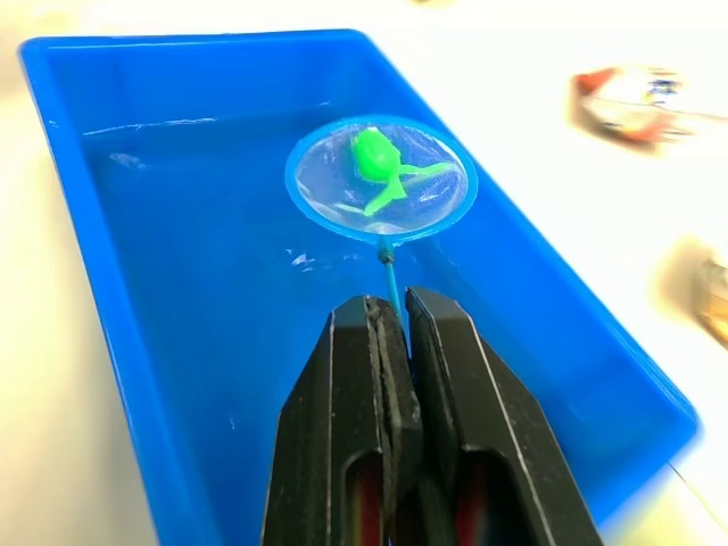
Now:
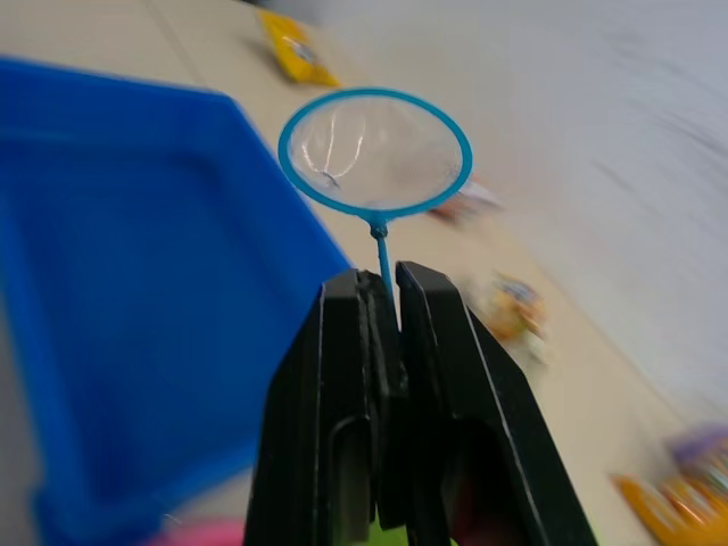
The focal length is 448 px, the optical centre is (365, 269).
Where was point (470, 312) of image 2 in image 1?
on the gripper
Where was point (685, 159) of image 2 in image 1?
out of view
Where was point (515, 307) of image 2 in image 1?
out of view
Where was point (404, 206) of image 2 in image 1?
moved
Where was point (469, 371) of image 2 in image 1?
on the gripper
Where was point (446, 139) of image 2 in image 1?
moved
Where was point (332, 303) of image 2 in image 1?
on the gripper
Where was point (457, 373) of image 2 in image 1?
on the gripper
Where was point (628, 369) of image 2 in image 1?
out of view
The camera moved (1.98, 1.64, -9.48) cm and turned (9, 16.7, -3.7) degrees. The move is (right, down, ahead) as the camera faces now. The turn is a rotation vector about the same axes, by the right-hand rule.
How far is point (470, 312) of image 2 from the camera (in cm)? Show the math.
In image 1: it moves with the camera, so can't triangulate
Depth by eye ≈ 7.2 cm
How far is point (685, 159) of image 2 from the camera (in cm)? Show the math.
In image 1: out of view, so can't triangulate
Depth by eye ≈ 58.6 cm
